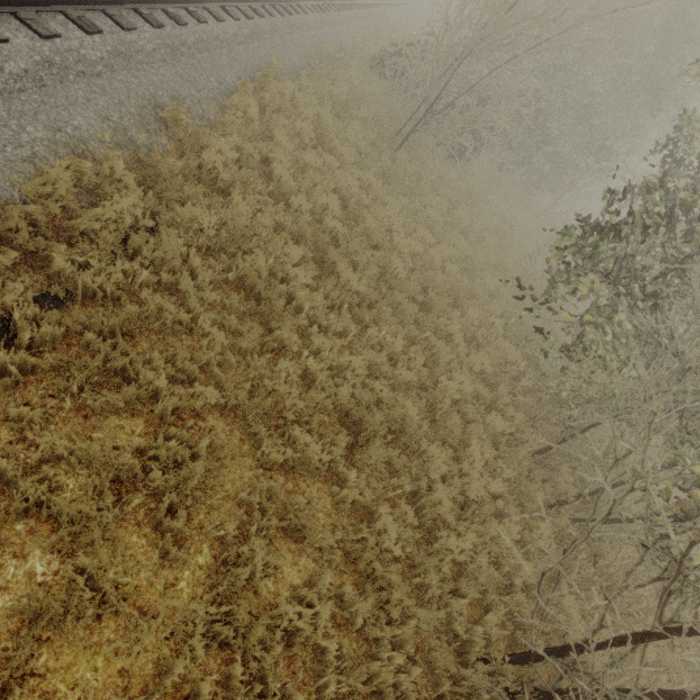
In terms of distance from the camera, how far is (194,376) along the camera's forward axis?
516cm

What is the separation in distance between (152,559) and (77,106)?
612cm

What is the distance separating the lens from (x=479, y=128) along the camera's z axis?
1537cm

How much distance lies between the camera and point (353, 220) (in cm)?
1007

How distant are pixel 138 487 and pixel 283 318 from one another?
3113 millimetres

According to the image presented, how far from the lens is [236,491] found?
4785 mm

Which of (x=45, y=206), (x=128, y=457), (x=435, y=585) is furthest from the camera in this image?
(x=435, y=585)

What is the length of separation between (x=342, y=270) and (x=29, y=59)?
17.2ft

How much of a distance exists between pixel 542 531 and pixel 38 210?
346 inches

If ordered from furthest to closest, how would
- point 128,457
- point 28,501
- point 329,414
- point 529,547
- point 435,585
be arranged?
point 529,547 → point 329,414 → point 435,585 → point 128,457 → point 28,501

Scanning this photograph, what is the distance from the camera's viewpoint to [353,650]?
455cm

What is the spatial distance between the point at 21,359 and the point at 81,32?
234 inches

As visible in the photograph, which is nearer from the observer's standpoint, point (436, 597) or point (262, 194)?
point (436, 597)

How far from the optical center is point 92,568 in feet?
10.9

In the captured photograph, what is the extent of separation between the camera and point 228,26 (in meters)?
11.0

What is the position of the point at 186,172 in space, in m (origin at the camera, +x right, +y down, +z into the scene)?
(-2.76, -2.98, 7.21)

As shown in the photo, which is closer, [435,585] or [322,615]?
[322,615]

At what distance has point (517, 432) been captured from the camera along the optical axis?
945cm

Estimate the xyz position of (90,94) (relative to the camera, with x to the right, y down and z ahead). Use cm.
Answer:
(-382, -374, 635)

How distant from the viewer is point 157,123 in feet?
23.7

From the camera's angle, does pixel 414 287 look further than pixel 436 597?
Yes

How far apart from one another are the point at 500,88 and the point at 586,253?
9271 mm

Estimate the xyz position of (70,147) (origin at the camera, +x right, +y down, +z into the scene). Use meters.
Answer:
(-3.63, -2.61, 5.54)
